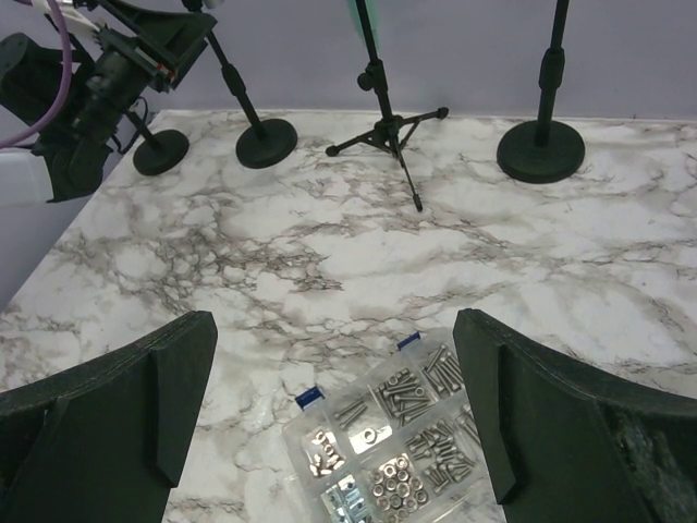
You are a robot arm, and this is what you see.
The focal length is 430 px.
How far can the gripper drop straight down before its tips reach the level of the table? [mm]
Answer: Approximately 323 millimeters
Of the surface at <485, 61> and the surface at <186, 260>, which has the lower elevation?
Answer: The surface at <186, 260>
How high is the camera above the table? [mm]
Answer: Approximately 452 millimeters
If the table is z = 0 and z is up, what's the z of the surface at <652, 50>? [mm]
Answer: Approximately 92 millimeters
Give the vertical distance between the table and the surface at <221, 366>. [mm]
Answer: Approximately 0 millimeters
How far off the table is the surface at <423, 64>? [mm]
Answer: Approximately 78 millimeters
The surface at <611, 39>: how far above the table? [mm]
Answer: Approximately 107 millimeters
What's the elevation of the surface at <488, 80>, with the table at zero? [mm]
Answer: Approximately 52 millimeters
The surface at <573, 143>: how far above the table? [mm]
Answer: Approximately 16 millimeters
